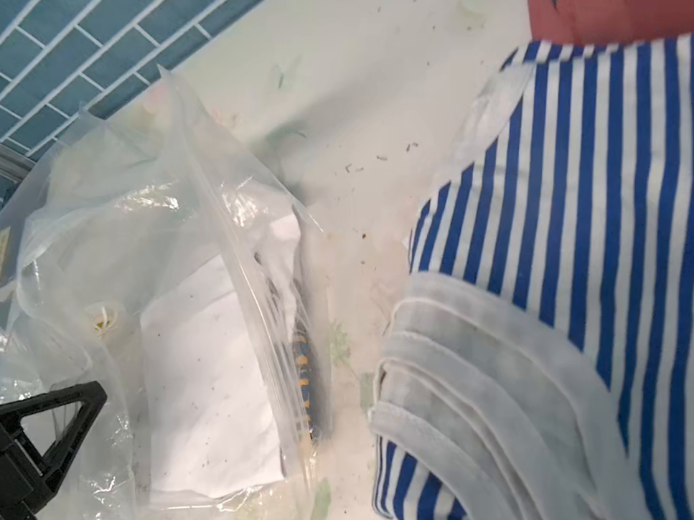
Operator: Find the distance between point (9, 413) and the camera. Use mm.
Robot: 278 mm
Operator: Which is closer: point (603, 296), point (39, 96)?
Robot: point (603, 296)
Operator: How far off is point (568, 234) from whoever took this picture (mm)?
Robot: 227 mm
Operator: If you stretched a string from point (603, 296) straight to point (147, 317), how long would it be (mm)?
Robot: 409 mm
Operator: Is it more than 500 mm from the camera to point (318, 340)? Yes or no?
Robot: no
Operator: How much is the distance from point (318, 340) to point (9, 413) (mm)?
Robot: 208 mm
Operator: I need to know which of point (147, 317) and point (307, 482) is farther from the camera.
Robot: point (147, 317)
Operator: Estimate, in the real 3D scene, the distance from point (39, 96) to point (307, 482). Use mm.
Robot: 686 mm
